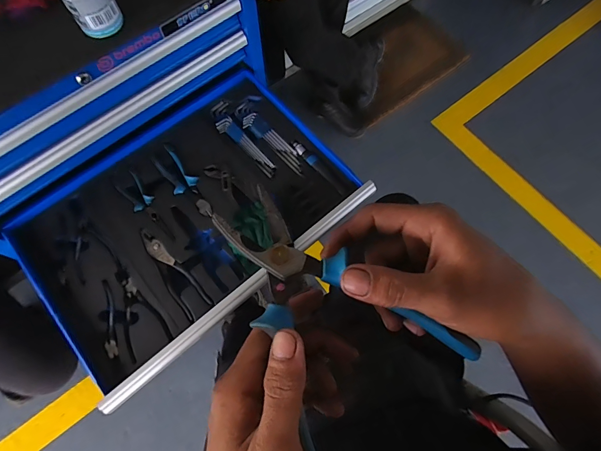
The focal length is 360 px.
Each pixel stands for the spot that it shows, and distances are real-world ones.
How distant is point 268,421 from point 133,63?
620 mm

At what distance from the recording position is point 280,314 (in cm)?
23.2

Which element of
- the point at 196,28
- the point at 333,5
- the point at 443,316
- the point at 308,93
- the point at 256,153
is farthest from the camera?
the point at 308,93

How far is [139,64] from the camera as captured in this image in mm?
623

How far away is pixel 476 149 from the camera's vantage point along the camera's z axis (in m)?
1.583

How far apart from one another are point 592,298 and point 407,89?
4.009 ft

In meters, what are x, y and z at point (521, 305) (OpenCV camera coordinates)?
(0.146, 0.053, 0.238)

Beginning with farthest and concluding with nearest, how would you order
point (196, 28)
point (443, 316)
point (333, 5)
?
point (333, 5) → point (196, 28) → point (443, 316)

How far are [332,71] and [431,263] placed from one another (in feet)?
4.282

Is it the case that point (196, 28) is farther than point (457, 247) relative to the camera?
Yes

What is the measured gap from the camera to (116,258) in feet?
2.258

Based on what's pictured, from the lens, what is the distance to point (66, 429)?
121.2 cm

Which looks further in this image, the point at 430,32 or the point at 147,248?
the point at 430,32

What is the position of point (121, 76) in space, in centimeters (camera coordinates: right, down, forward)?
(-30.4, -25.2, 61.6)

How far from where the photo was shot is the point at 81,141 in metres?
0.702

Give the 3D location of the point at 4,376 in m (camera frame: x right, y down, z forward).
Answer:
(-0.746, 0.381, 0.915)

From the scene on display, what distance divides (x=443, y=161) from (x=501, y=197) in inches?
11.40

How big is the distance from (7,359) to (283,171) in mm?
851

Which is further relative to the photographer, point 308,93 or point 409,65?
point 409,65

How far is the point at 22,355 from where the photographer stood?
3.086 feet

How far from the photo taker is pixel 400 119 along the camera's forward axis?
1.630 m

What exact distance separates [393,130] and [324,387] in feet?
5.078

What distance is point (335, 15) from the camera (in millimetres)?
1236
